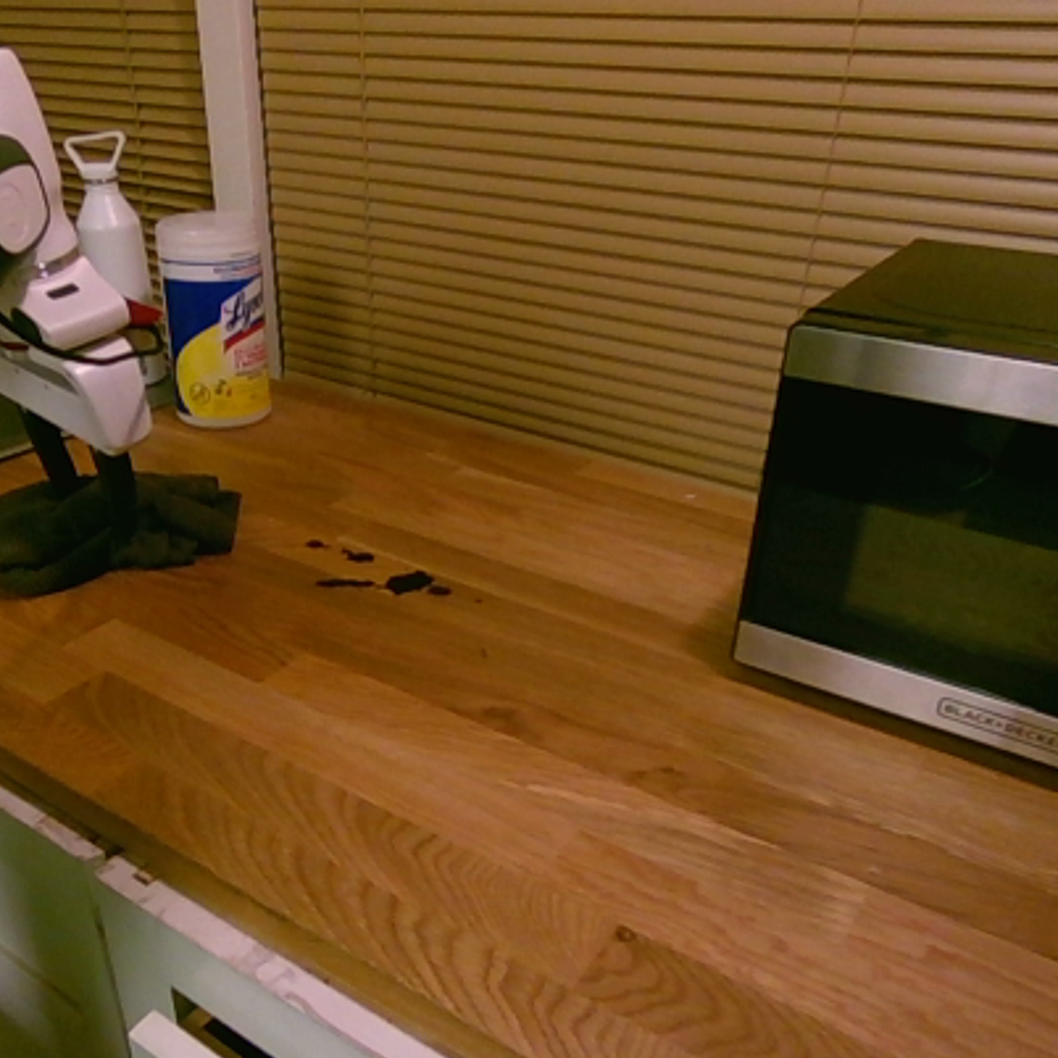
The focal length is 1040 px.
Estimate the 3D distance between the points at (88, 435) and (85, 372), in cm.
5.7
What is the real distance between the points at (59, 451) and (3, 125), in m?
0.273
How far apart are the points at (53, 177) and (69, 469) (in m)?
0.248
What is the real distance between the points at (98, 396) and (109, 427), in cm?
2.3
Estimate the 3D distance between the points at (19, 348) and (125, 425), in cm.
9.6
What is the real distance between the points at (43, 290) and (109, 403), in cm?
8.5
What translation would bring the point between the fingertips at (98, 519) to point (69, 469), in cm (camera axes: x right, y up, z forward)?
-2.7, 4.2, 0.8
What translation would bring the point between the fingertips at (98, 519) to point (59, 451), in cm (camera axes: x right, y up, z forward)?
-3.1, 5.6, -0.5
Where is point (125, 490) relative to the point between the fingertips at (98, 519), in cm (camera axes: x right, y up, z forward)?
3.8, 1.7, -5.8
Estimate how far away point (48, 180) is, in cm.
68.6
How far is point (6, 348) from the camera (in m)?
0.741
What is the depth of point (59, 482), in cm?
86.6
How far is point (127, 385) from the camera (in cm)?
72.0
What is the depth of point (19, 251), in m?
0.628
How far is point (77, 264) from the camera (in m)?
0.725
